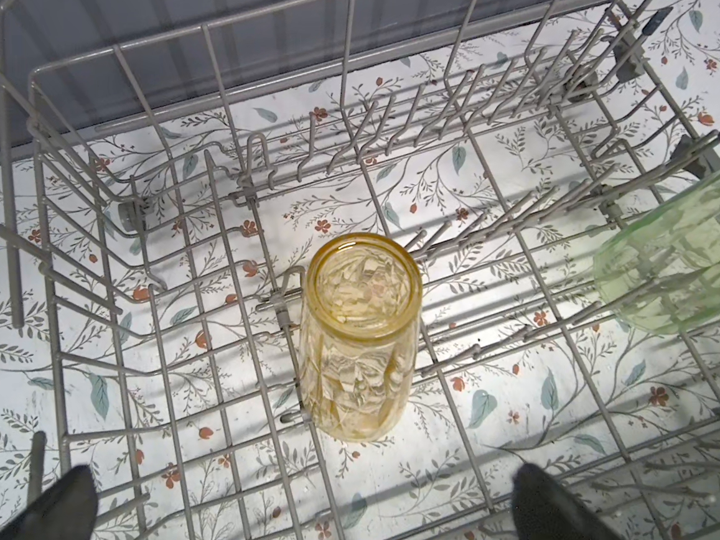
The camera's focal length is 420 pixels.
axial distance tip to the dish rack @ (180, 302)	26.6 cm
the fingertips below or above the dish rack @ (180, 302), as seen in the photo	Below
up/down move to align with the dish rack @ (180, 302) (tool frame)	Down by 13.1 cm
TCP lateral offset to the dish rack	Left by 11.4 cm
